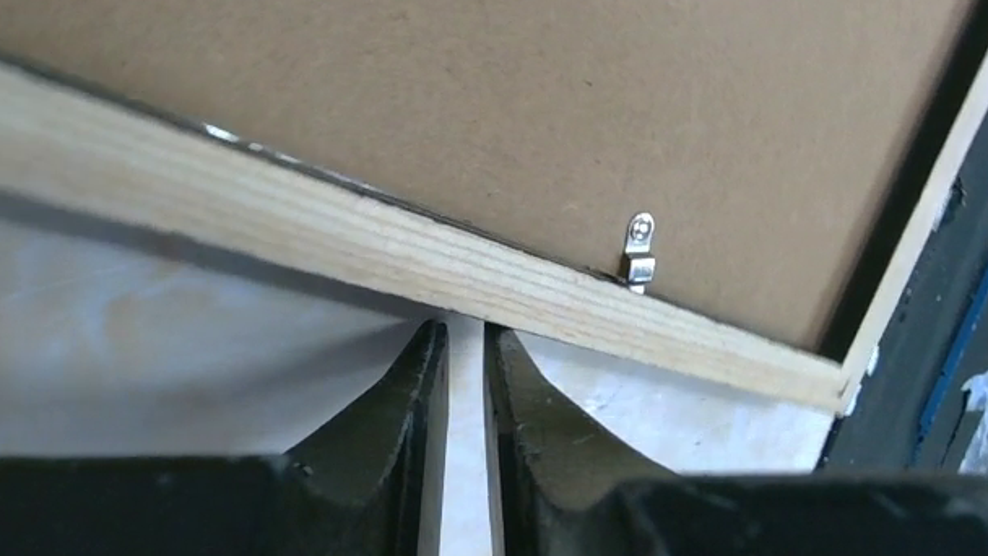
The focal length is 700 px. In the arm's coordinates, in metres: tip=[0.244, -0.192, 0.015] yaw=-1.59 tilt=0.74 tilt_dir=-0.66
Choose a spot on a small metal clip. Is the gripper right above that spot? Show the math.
Small metal clip: at (637, 260)
Spot straight below the gripper: (448, 327)
Gap right in the picture ≈ 0.055 m
Gap up in the picture ≈ 0.007 m
Picture right, in the arm's axes = (cos(yaw), sin(yaw)) = (cos(-1.59), sin(-1.59)) = (-0.019, -1.000)
Picture up, in the arm's axes = (-sin(yaw), cos(yaw)) = (1.000, -0.019)
Move = gap right · picture right + gap up · picture up = 0.055 · (-0.019, -1.000) + 0.007 · (1.000, -0.019) = (0.006, -0.055) m
Target = tip + move = (0.244, -0.192) + (0.006, -0.055) = (0.250, -0.247) m
Length of the move = √(0.006² + (-0.055)²) = 0.055 m
Lined up (within 0.02 m)? 0.055 ≥ 0.02, so no
